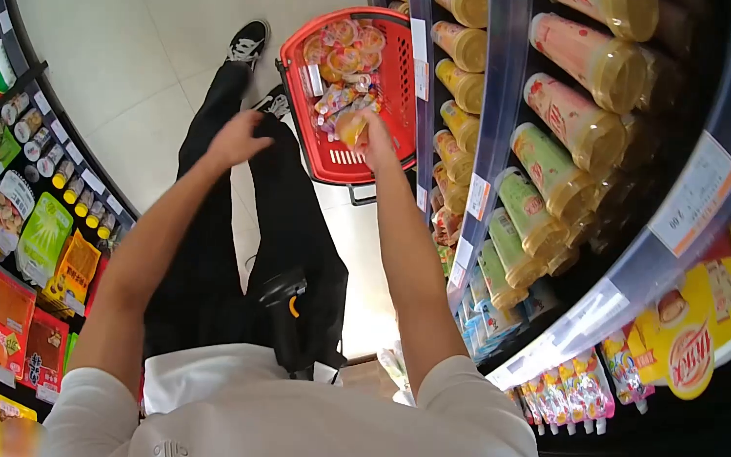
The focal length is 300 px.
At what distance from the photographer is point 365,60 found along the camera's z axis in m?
0.745

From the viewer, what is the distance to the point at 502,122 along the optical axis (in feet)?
1.191

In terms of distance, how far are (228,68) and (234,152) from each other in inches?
16.83

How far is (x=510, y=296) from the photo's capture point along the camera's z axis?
0.518 metres

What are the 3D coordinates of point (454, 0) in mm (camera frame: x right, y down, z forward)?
(140, -350, 346)

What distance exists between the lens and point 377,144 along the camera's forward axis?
52.0 cm

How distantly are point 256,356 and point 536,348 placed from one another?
0.414 m

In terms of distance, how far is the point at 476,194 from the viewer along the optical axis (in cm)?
49.5

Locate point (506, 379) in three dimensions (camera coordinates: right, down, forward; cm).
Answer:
(26.6, 27.5, 46.2)

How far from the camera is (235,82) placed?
2.132 ft

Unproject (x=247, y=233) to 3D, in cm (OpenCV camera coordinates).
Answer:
(-36.6, 1.4, 88.6)

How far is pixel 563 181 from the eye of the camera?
0.991 ft

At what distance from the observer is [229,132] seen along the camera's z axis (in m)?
0.430

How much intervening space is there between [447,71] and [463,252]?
15.02 inches

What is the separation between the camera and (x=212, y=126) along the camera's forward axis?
57.8cm

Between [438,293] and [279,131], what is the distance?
647 mm

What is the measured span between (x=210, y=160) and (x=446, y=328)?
0.399 m
